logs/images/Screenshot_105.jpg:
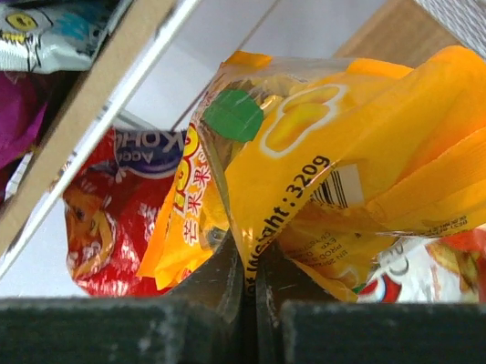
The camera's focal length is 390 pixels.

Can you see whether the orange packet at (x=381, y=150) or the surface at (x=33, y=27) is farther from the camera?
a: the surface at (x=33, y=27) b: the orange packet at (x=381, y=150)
a
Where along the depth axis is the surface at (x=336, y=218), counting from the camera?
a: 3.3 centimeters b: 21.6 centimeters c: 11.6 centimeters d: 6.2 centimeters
c
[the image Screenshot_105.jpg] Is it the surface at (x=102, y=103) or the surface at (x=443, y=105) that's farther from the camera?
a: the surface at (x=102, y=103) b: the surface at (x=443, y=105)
a
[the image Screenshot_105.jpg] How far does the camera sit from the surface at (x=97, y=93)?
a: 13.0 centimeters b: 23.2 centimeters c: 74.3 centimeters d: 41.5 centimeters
a
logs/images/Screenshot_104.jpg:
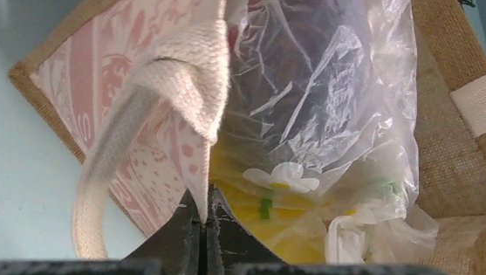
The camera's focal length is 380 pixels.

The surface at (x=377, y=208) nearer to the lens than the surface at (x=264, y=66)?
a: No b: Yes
a
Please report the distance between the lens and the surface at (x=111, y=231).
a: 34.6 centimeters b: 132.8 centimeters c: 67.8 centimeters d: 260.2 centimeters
a
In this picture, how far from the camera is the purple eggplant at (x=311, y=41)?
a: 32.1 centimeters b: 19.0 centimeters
b
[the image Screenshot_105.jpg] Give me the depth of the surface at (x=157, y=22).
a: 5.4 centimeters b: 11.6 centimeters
b
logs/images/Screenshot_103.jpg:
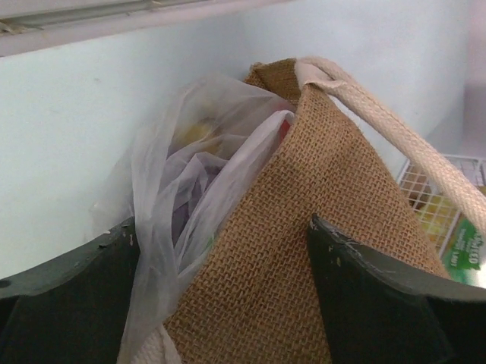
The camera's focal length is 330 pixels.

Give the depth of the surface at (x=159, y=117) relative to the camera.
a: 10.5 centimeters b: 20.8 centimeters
b
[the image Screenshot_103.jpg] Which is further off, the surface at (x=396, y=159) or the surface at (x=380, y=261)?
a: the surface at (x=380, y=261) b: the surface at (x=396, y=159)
b
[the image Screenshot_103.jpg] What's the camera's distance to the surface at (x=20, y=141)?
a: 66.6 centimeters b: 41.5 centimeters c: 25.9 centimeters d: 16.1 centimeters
d
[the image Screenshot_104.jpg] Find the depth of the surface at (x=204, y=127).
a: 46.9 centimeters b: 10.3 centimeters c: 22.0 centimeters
b
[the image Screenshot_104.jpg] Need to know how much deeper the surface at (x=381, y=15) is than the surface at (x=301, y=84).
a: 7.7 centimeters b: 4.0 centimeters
b
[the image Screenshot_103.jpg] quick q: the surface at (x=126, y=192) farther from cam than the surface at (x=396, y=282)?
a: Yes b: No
a
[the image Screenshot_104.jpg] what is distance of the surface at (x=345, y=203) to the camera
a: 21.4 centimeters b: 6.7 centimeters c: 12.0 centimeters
a
